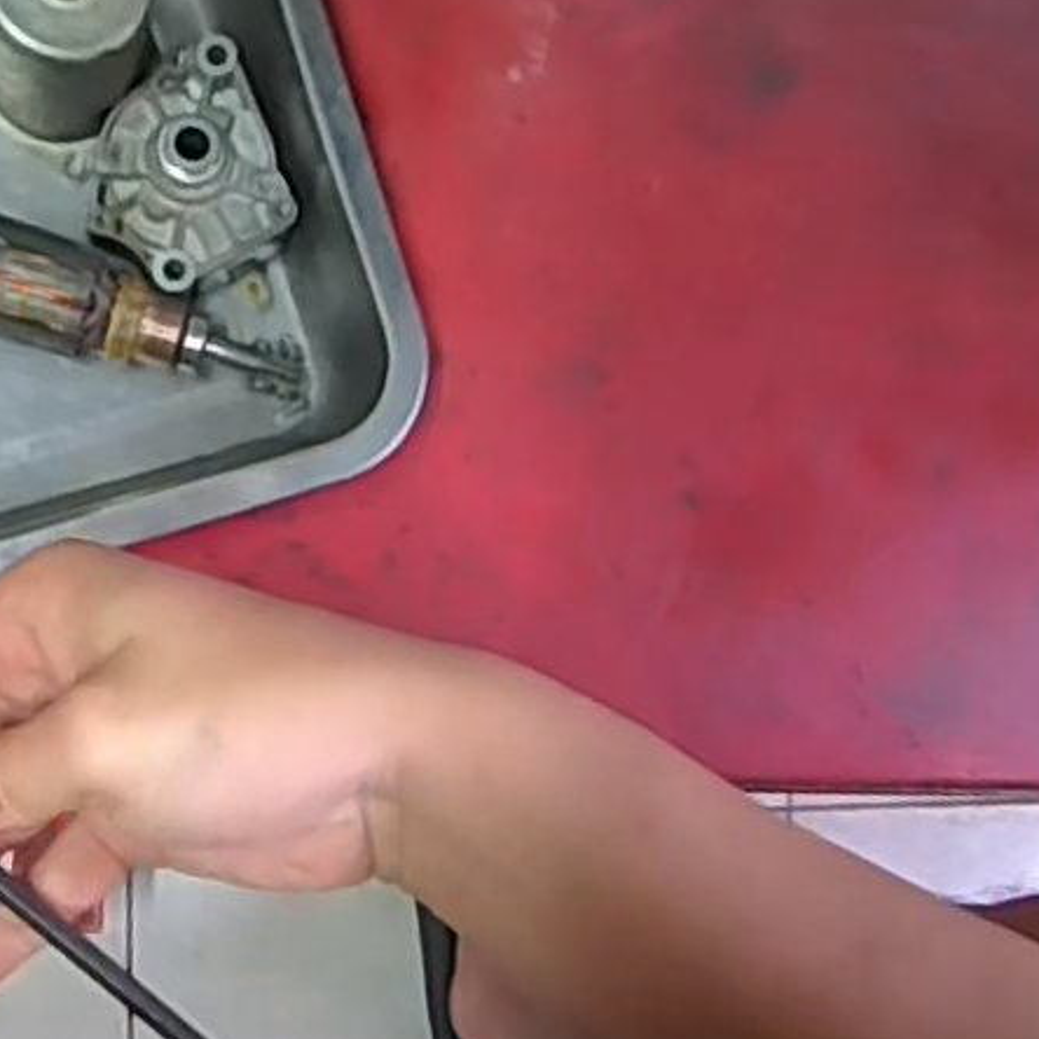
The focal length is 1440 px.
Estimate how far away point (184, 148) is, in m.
0.454
